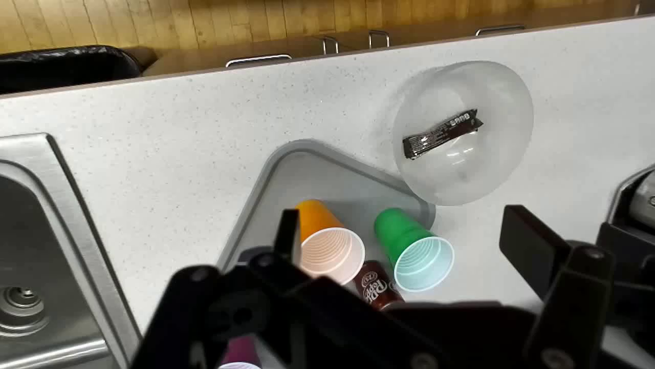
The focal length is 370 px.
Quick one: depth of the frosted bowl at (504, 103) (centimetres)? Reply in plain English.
Close to 54.2cm.
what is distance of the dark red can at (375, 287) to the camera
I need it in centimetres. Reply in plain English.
Looks like 58.0cm.
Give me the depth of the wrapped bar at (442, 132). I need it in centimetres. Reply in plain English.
56.6cm or so.
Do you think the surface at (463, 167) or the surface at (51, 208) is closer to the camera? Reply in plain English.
The surface at (51, 208), I think.
